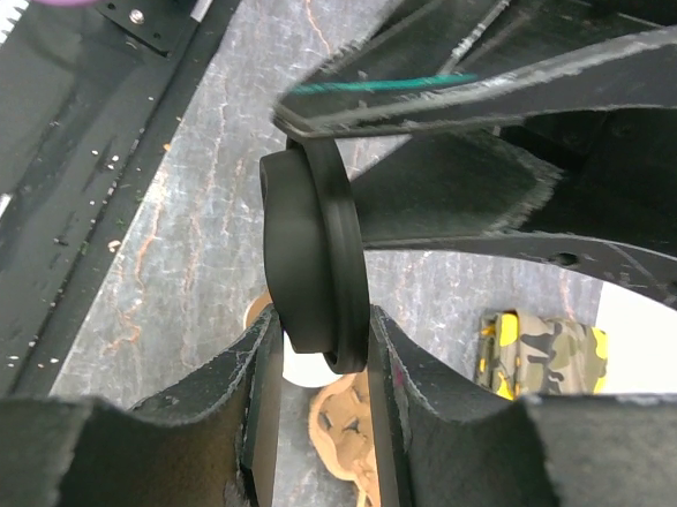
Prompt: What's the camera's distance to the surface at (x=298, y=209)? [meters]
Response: Looks like 0.127 meters.

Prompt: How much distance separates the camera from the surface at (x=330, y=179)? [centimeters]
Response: 12.7 centimeters or so.

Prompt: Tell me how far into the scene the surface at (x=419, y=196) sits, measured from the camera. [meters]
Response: 0.138 meters from the camera.

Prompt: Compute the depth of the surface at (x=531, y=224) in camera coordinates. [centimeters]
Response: It's about 13.0 centimeters away.

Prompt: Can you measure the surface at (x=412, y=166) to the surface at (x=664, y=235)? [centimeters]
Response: approx 7.4 centimeters

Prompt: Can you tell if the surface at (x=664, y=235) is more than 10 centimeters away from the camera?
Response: yes

